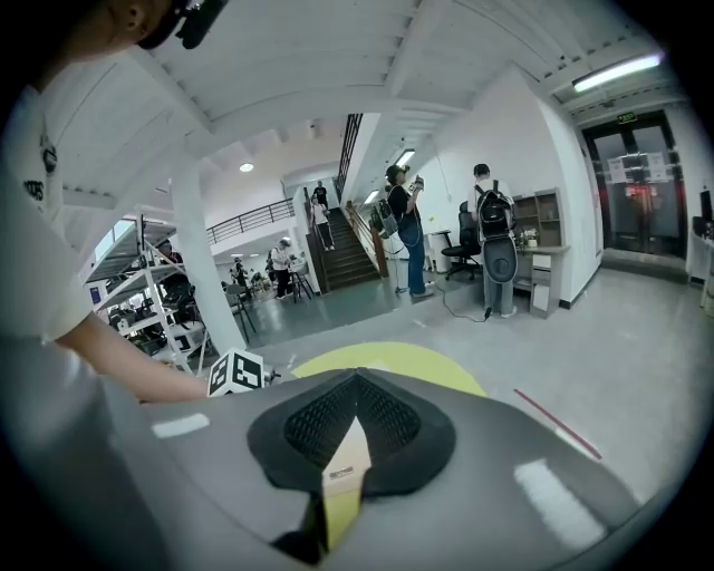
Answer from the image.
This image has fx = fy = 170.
1. Find any worktop and give the pixel.
(391, 360)
2. Distance of the surface at (219, 294) from the lens?
Roughly 4.8 ft from the viewpoint.
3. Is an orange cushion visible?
Nope
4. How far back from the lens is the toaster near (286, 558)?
I don't see the toaster anywhere in the frame.
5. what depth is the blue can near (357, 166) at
I don't see the blue can anywhere in the frame.
